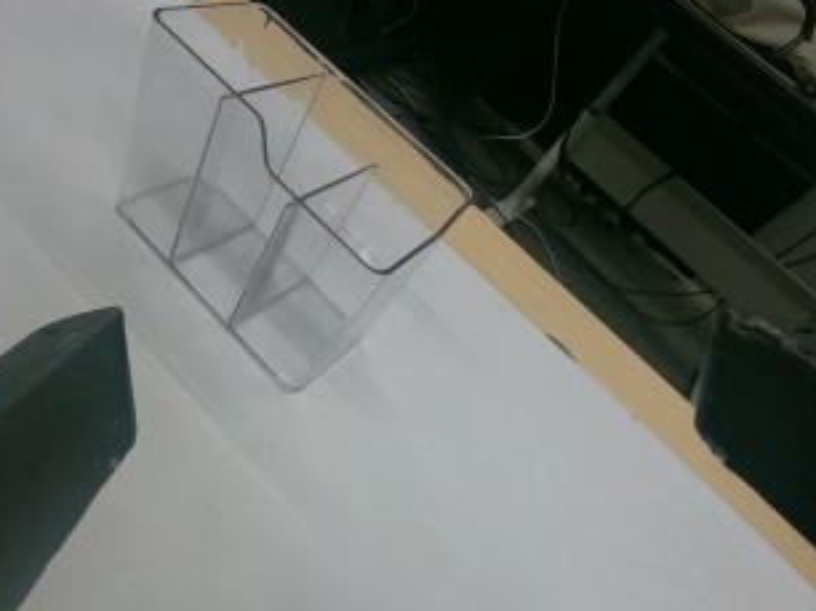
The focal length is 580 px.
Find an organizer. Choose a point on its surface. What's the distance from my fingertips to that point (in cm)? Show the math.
Where the fingertips would meet: pixel (404, 323), depth: about 11.2 cm
Organizer: pixel (262, 209), depth: about 21.3 cm
Forward = object depth - fingertip depth = 21.3 - 11.2 = 10.1 cm
Right of the fingertips: about -4.4 cm
Down from the fingertips: about -3.6 cm
Total distance = sqrt(forward^2 + right^2 + down^2) = sqrt(10.1^2 + (-4.4)^2 + (-3.6)^2) = 11.6 cm
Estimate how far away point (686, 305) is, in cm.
189.5
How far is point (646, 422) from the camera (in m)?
0.395
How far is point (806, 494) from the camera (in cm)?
7.2
